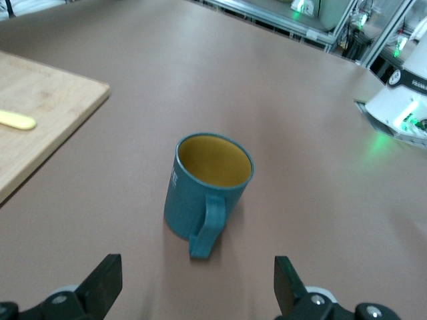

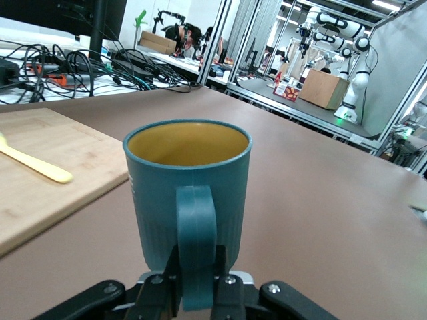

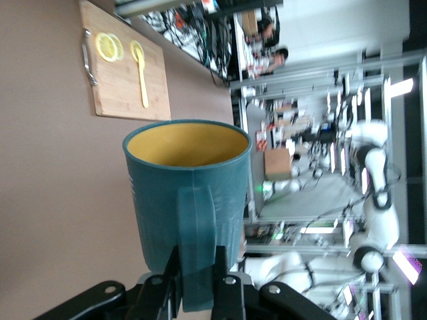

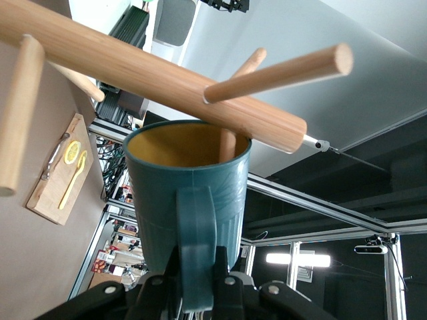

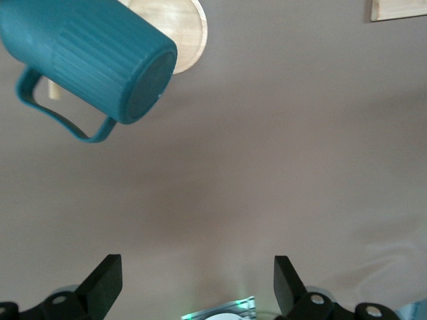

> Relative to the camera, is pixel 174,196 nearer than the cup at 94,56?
no
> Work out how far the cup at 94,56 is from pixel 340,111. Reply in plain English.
Around 50.2cm, point to point.
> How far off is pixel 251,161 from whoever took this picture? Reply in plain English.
Looks like 53.3cm.
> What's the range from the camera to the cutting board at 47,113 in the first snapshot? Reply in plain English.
The cutting board at 47,113 in the first snapshot sits about 35.0cm away.
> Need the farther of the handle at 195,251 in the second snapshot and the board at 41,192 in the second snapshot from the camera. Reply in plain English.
The board, I'd say.
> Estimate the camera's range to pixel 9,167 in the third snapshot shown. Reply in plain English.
The depth is 38.1cm.
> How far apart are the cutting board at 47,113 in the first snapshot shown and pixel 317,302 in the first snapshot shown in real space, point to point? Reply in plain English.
38.7cm
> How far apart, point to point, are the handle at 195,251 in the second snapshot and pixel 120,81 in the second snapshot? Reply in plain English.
The distance is about 90.9cm.
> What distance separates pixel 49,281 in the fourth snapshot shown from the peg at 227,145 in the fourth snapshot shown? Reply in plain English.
Estimated: 113.9cm.
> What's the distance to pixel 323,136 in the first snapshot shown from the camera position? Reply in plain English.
58.3cm from the camera.
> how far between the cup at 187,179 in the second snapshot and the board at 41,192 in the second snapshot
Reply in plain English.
Somewhere around 24.6cm.
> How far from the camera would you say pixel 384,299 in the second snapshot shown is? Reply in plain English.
34.8cm, roughly.
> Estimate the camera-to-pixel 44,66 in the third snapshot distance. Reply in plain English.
44.7cm from the camera.
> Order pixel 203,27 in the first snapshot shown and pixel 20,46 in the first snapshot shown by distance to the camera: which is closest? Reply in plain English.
Pixel 20,46 in the first snapshot shown is nearer.
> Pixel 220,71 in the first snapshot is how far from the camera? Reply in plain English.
About 69.4cm from the camera.
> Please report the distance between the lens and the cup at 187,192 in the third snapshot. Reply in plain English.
Somewhere near 12.8cm.
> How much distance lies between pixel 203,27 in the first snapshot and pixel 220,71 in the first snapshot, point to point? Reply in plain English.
Best guess: 39.3cm.
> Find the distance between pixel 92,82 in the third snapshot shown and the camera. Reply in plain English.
It's 54.6cm away.
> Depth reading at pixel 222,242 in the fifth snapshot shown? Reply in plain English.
Maybe 59.5cm.
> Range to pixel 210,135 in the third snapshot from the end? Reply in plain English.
The depth is 19.6cm.
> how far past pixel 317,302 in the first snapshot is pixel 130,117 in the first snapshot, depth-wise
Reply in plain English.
I'd say 32.4cm.
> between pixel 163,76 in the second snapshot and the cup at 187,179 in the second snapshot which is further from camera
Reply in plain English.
I think pixel 163,76 in the second snapshot.
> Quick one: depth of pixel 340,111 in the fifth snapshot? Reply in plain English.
The depth is 53.5cm.
